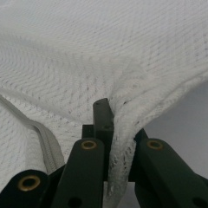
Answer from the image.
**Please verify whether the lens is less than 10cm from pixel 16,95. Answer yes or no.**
no

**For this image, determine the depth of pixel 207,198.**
4.9cm

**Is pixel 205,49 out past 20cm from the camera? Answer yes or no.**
no

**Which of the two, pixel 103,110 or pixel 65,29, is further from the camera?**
pixel 65,29

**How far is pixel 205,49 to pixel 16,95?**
16.8cm

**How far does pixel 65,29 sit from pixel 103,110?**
15.7cm

